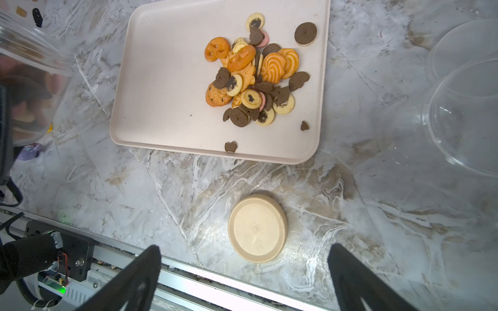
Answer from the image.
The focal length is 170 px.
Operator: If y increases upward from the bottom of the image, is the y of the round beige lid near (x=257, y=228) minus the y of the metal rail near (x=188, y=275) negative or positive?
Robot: Positive.
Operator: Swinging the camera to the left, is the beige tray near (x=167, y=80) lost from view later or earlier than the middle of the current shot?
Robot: Later.
